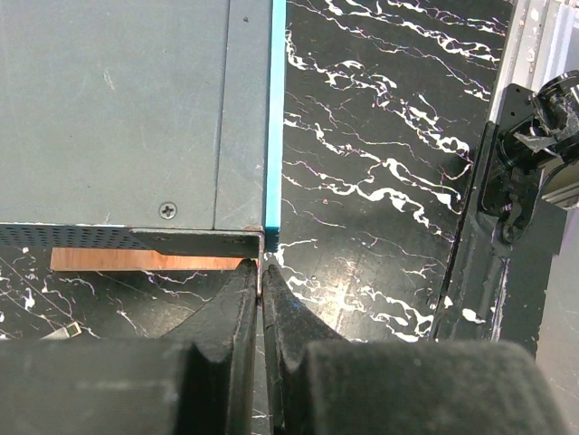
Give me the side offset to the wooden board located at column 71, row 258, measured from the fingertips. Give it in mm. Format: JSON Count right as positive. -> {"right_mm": -200}
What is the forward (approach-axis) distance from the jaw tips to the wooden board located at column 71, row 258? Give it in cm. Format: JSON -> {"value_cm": 14.7}
